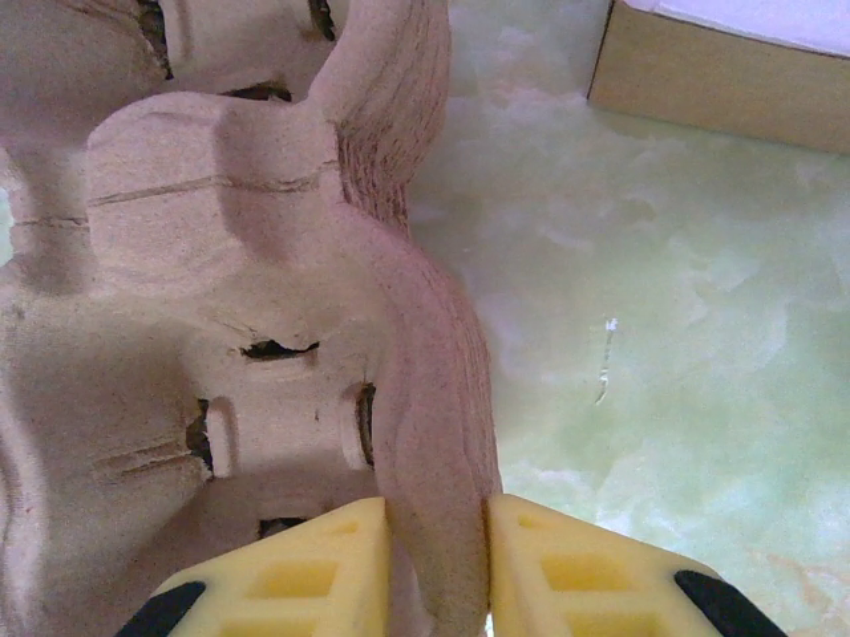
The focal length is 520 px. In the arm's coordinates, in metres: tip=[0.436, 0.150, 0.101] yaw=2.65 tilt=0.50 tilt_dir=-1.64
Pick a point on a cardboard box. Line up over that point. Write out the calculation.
Cardboard box: pixel (668, 69)
Going straight down, the gripper lands at: (438, 521)
Error right in the image ≈ 0.052 m
Error up in the image ≈ 0.098 m
Image right, in the arm's axes = (cos(yaw), sin(yaw)) = (cos(2.65), sin(2.65)) = (-0.882, 0.472)
Image up, in the arm's axes = (-sin(yaw), cos(yaw)) = (-0.472, -0.882)
Move = error right × image right + error up × image up = 0.052 × (-0.882, 0.472) + 0.098 × (-0.472, -0.882) = (-0.092, -0.062) m
Target = tip + move = (0.436, 0.150) + (-0.092, -0.062) = (0.344, 0.088) m
Distance to move = √((-0.092)² + (-0.062)²) = 0.111 m
Lined up to begin with (within 0.02 m)? 0.111 ≥ 0.02, so no
